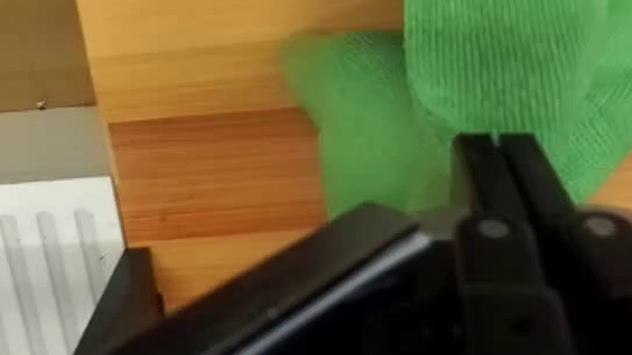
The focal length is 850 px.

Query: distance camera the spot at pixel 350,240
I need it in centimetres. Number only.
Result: 12.2
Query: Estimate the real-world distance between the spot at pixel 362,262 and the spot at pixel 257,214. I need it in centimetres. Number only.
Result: 26.7
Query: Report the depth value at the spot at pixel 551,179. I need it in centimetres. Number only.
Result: 14.5
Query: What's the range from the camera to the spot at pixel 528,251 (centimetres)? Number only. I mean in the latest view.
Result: 12.0
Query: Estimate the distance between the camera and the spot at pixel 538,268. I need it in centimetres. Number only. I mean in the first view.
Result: 11.4
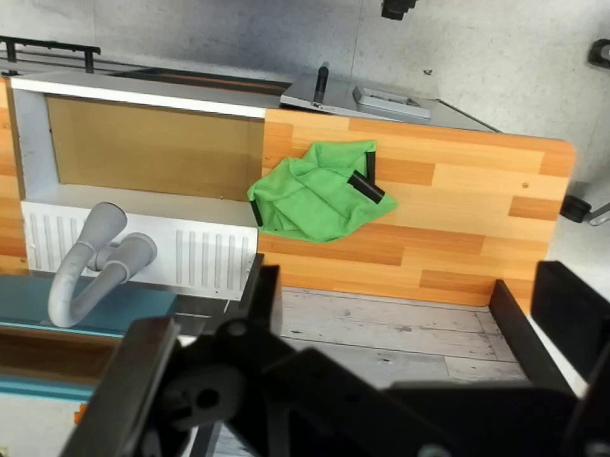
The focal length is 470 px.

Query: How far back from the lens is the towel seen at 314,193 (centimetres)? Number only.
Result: 56.9
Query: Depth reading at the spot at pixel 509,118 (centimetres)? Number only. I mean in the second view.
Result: 106.9
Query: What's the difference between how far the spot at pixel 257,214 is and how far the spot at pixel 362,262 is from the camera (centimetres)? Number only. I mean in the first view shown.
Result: 26.5
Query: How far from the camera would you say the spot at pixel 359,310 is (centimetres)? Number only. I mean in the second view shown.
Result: 61.2
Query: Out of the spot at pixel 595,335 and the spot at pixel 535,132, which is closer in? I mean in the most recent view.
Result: spot at pixel 595,335
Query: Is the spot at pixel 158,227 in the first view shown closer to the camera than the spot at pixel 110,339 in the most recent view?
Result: Yes.
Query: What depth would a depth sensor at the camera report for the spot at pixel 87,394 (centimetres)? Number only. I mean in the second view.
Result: 57.7
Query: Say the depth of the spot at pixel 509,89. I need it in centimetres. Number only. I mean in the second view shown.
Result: 104.5
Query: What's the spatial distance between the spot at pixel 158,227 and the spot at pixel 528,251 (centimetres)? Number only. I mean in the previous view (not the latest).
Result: 29.2
